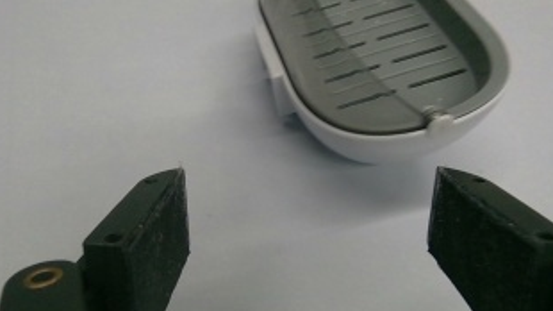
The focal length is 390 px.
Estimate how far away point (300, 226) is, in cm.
15.5
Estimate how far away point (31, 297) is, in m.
0.059
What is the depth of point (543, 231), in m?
0.067
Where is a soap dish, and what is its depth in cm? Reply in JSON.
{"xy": [382, 52], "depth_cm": 17.5}
